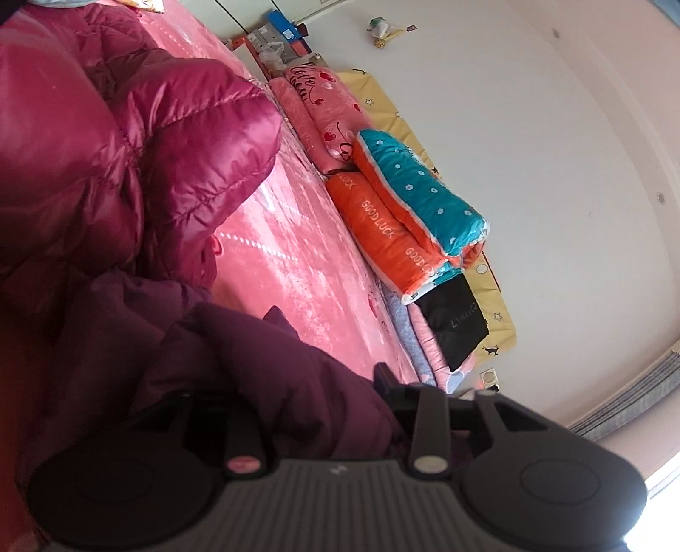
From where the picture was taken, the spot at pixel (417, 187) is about 107 centimeters away.
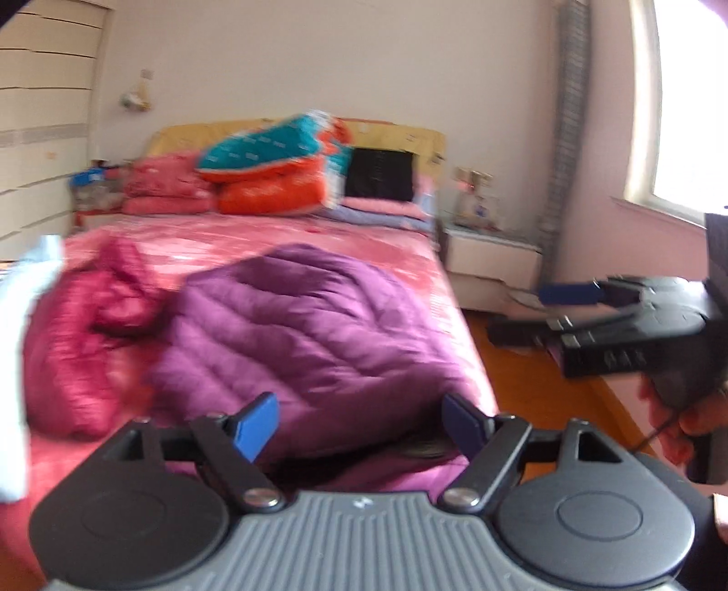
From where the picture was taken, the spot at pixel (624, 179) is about 105 centimeters away.
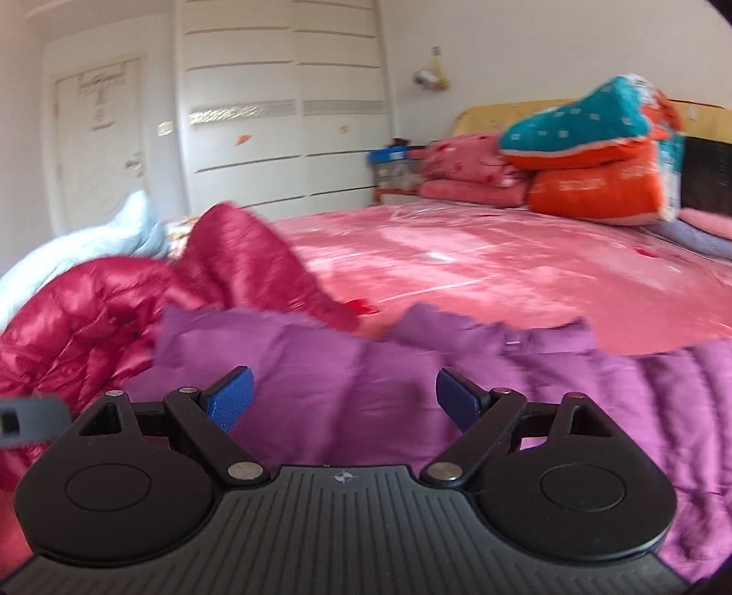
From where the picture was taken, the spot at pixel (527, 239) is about 80 centimeters away.
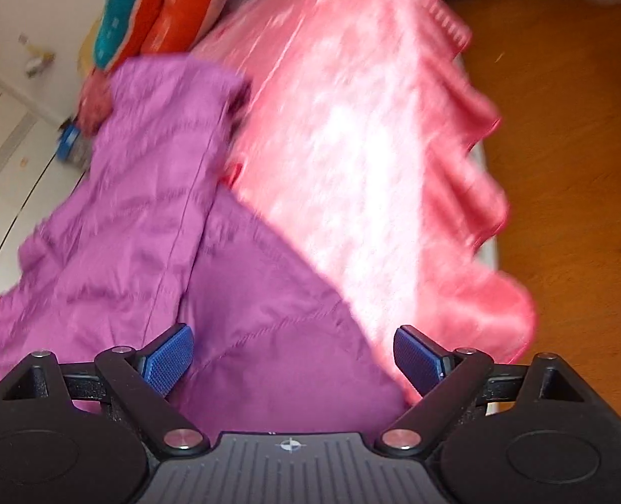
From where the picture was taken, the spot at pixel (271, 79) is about 33 centimeters away.
